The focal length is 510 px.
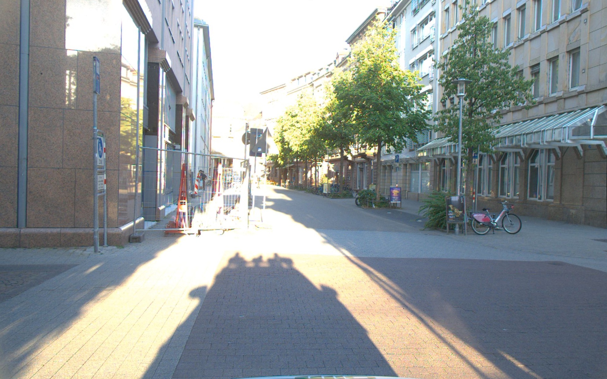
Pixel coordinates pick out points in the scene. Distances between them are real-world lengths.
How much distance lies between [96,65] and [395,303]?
266 inches

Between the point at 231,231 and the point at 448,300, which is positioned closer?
the point at 448,300

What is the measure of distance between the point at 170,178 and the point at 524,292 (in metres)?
20.4

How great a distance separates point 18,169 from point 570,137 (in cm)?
1731

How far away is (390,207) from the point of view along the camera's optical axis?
31.6 m

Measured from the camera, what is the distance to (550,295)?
739 centimetres

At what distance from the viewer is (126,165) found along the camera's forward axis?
11342 mm

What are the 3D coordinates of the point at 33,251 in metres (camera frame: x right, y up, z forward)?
(-5.27, -1.19, 9.77)

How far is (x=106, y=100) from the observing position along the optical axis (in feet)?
34.7

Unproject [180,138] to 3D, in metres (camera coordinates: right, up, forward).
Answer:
(-6.90, 2.48, 27.42)

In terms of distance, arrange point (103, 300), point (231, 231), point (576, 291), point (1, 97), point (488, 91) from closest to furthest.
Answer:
point (103, 300) → point (576, 291) → point (1, 97) → point (231, 231) → point (488, 91)

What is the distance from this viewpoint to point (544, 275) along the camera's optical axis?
924cm

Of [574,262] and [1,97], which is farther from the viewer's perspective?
[574,262]

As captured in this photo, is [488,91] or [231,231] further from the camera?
[488,91]

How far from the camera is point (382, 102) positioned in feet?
99.2

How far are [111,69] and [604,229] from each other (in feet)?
54.1

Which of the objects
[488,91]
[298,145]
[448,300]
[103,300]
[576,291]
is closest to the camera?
[103,300]

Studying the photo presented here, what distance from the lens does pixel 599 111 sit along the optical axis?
60.3 feet

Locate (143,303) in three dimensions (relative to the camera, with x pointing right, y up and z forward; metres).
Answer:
(-2.08, -1.40, 6.43)

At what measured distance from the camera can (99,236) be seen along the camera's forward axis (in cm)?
967

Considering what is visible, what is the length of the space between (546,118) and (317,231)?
12.0 meters

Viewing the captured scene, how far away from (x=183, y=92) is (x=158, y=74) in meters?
10.5

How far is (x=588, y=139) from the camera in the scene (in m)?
19.7
